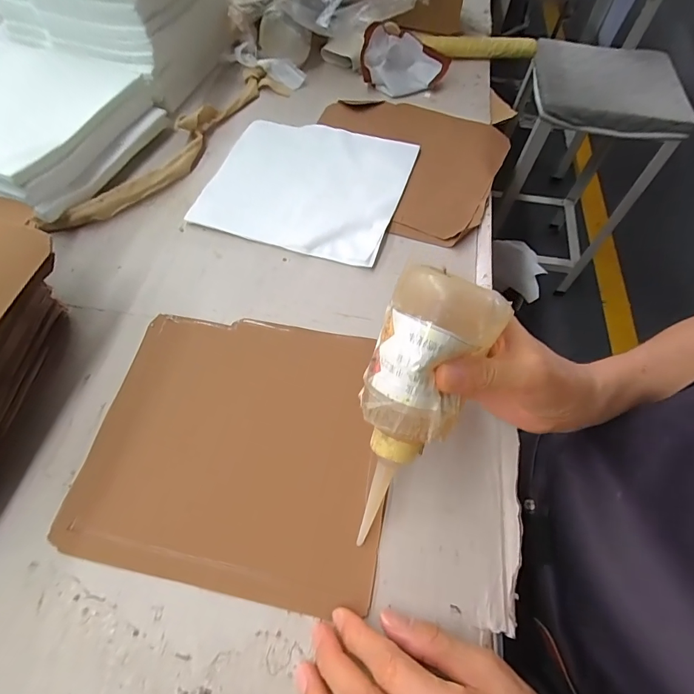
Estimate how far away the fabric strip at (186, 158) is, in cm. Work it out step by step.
Endpoints: (47, 232), (268, 76)
Real size ~ 30.8 cm
Size in the image = sqrt((268 - 47)**2 + (232 - 76)**2) = 271 px
Focal length ~ 400 px
Distance = focal length * real size / size in the image = 400 * 30.8 / 271 = 45.5 cm
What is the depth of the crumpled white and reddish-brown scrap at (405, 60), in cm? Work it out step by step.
Endpoints: (366, 30), (439, 80)
Real size ~ 11.5 cm
Size in the image = sqrt((439 - 366)**2 + (80 - 30)**2) = 88 px
Distance = focal length * real size / size in the image = 400 * 11.5 / 88 = 52.3 cm
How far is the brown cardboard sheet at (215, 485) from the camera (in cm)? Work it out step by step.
Endpoints: (49, 531), (381, 531)
Real size ~ 25.6 cm
Size in the image = 381 - 49 = 332 px
Distance = focal length * real size / size in the image = 400 * 25.6 / 332 = 30.8 cm
